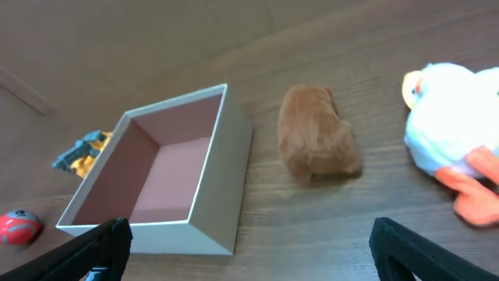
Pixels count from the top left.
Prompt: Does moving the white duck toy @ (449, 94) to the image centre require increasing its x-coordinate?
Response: no

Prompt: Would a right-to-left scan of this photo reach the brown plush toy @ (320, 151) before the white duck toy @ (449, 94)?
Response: no

